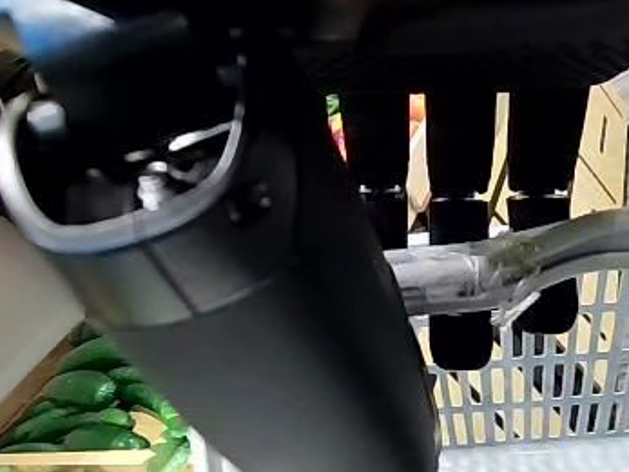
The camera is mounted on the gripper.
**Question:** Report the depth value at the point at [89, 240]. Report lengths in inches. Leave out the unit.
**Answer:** 2.3

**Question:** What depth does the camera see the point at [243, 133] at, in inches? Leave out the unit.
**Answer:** 2.3

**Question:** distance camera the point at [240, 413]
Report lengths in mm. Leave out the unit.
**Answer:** 68

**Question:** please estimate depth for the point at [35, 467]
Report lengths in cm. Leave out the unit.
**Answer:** 71.3

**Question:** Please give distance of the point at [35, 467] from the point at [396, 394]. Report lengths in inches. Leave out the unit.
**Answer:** 30.1

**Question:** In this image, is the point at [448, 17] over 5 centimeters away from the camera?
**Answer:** yes

